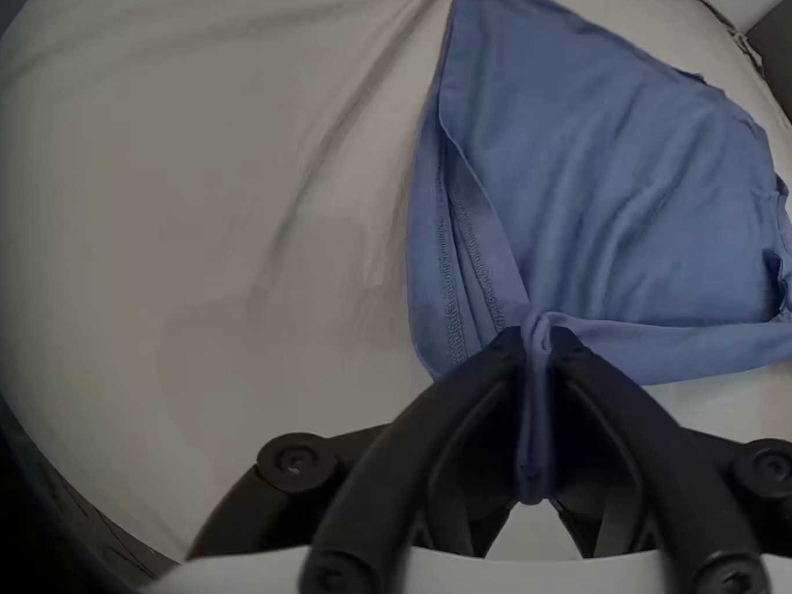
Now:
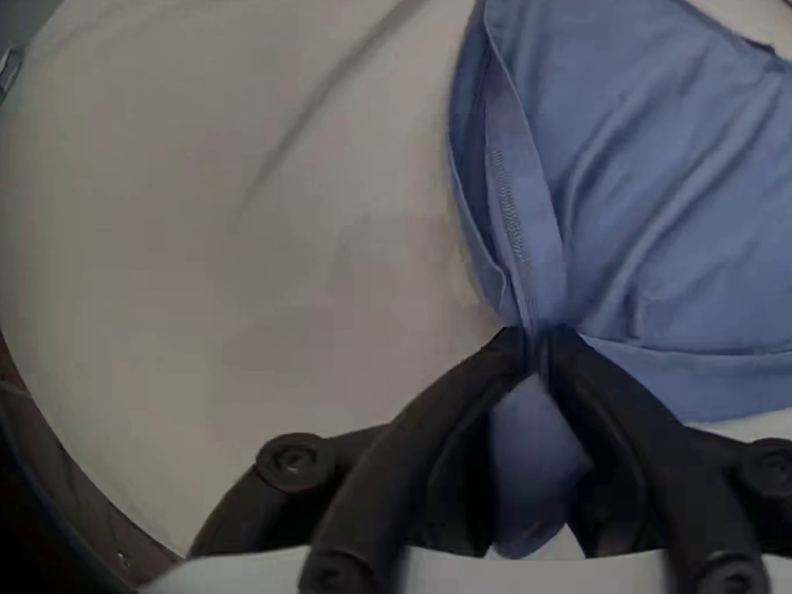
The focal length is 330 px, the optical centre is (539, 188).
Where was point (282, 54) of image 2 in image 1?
[265, 116]
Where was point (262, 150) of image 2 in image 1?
[264, 217]
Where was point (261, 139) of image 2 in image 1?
[261, 206]
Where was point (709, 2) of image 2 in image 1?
[645, 35]
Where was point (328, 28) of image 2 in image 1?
[306, 89]
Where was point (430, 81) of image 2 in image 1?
[405, 146]
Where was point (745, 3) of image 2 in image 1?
[680, 29]
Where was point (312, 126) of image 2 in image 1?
[307, 194]
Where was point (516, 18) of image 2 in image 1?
[473, 76]
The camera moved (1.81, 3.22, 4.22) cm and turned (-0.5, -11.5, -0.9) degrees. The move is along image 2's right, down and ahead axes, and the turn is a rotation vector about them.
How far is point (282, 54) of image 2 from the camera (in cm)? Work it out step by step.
In image 1: (265, 116)
Lens distortion: too large to triangulate
Depth by eye ≈ 15.4 cm
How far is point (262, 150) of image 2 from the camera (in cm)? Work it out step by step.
In image 1: (264, 217)
Lens distortion: too large to triangulate
Depth by eye ≈ 13.0 cm
